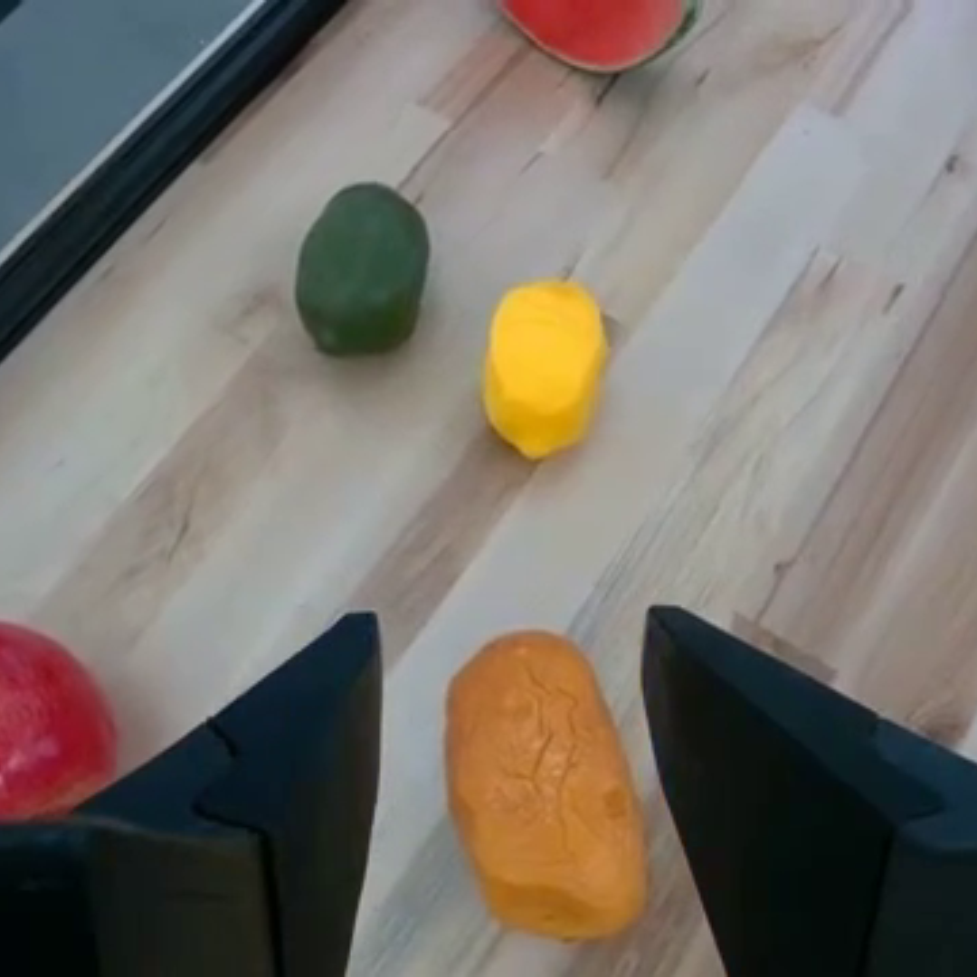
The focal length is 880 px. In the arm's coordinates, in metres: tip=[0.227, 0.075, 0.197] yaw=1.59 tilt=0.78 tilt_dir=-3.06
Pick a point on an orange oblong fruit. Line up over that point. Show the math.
Orange oblong fruit: pixel (544, 799)
Going straight down, the gripper lands at: (499, 794)
Error right in the image: about 0.013 m
Error up in the image: about -0.002 m
Image right, in the arm's axes = (cos(yaw), sin(yaw)) = (cos(1.59), sin(1.59)) = (-0.019, 1.000)
Image up, in the arm's axes = (-sin(yaw), cos(yaw)) = (-1.000, -0.019)
Move = error right * image right + error up * image up = 0.013 * (-0.019, 1.000) + (-0.002) * (-1.000, -0.019) = (0.002, 0.013) m
New position = tip + move = (0.227, 0.075) + (0.002, 0.013) = (0.229, 0.088) m
Length of the move = sqrt(0.002^2 + 0.013^2) = 0.013 m
Lined up already (within 0.02 m)? 0.013 < 0.02, so yes
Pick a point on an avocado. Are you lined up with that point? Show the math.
Avocado: pixel (362, 248)
Going straight down, the gripper lands at: (499, 794)
Error right in the image: about -0.047 m
Error up in the image: about 0.203 m
Image right, in the arm's axes = (cos(yaw), sin(yaw)) = (cos(1.59), sin(1.59)) = (-0.019, 1.000)
Image up, in the arm's axes = (-sin(yaw), cos(yaw)) = (-1.000, -0.019)
Move = error right * image right + error up * image up = -0.047 * (-0.019, 1.000) + 0.203 * (-1.000, -0.019) = (-0.202, -0.051) m
New position = tip + move = (0.227, 0.075) + (-0.202, -0.051) = (0.025, 0.024) m
Length of the move = sqrt((-0.202)^2 + (-0.051)^2) = 0.208 m
Lined up (within 0.02 m)? 0.208 >= 0.02, so no
